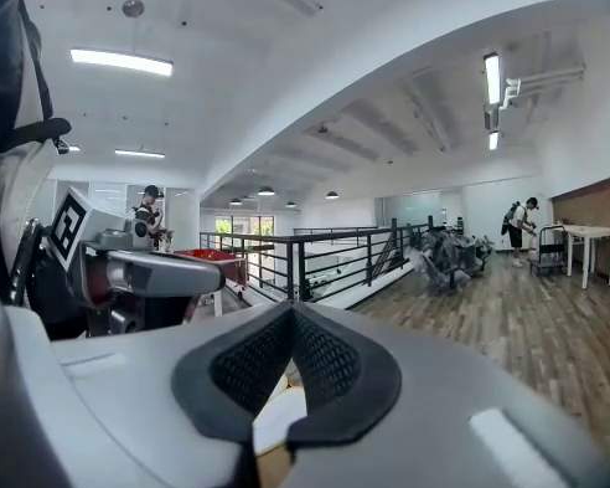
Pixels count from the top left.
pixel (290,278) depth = 6.4 ft
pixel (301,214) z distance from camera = 19.9 ft
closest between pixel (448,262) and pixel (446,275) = pixel (446,275)
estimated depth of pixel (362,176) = 18.8 ft
